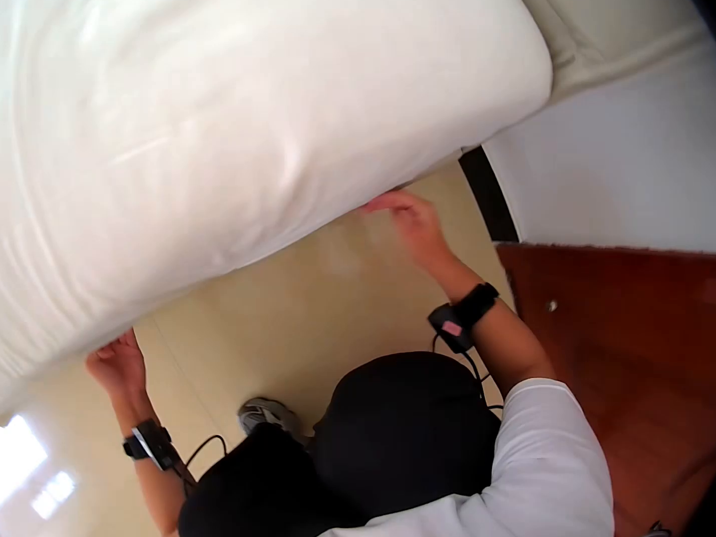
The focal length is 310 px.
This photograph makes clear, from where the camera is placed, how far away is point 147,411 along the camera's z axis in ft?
1.039

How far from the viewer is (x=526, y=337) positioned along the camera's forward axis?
1.149 ft

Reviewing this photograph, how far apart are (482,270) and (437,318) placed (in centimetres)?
37.4

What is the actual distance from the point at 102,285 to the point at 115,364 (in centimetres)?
29.3

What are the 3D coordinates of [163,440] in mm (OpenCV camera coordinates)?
(-222, 216, 275)

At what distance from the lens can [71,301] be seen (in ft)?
0.363

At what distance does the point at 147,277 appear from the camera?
13.1 centimetres

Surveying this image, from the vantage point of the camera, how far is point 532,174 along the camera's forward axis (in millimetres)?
535

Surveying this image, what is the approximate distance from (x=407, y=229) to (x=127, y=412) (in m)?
0.450

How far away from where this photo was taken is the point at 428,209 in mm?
394

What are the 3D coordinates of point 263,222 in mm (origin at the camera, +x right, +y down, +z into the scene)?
(-48, -23, 150)

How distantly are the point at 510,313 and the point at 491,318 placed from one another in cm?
2.9

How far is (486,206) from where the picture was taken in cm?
66.1

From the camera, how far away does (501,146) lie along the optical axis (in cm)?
54.0

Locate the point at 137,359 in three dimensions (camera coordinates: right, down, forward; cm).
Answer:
(-29.7, 13.3, 33.2)

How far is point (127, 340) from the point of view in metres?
0.334
